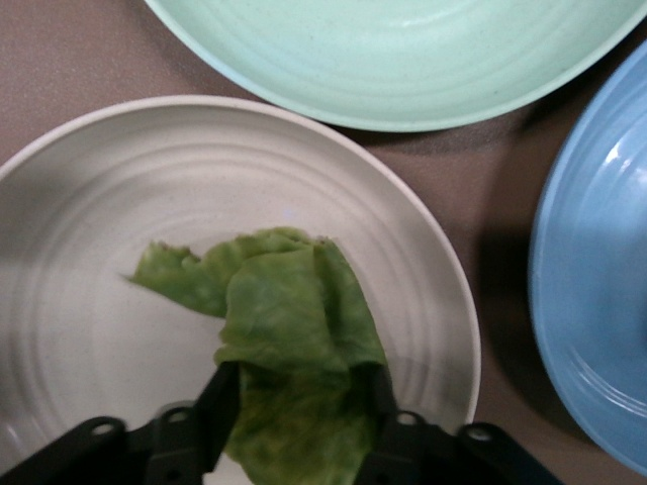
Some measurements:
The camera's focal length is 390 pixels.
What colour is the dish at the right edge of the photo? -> The dish at the right edge is blue.
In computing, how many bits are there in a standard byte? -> Eight bits
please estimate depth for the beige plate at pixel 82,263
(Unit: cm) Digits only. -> 15.3
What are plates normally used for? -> Serving and eating food
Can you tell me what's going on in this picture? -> A black gripper is holding a green leaf that looks like lettuce over a pale plate, with two other dishes nearby on a brownish surface.
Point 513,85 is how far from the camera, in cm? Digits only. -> 12.9
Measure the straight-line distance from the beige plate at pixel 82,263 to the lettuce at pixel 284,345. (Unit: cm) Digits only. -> 8.8
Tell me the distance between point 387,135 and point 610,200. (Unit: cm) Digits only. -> 9.1
